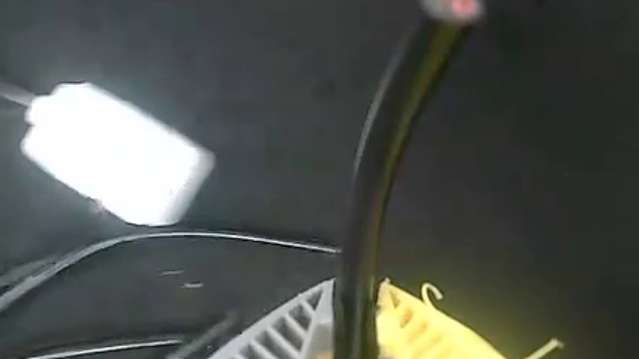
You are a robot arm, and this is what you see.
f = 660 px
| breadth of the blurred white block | 1.4 in. |
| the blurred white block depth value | 9.1 in. |
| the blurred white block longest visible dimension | 2.6 in. |
